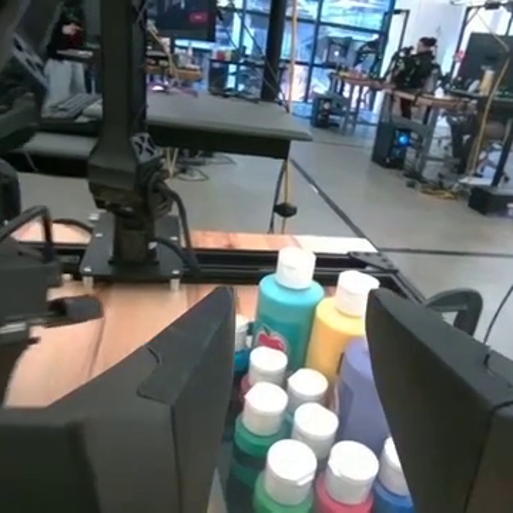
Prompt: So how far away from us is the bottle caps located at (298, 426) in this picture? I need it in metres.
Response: The camera is 0.275 metres from the bottle caps located at (298, 426).

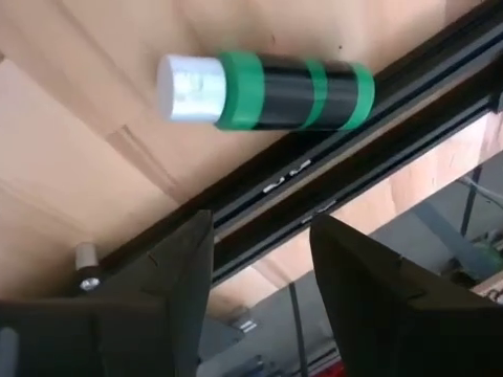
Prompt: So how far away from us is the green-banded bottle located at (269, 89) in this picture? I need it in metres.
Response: The camera is 0.138 metres from the green-banded bottle located at (269, 89).

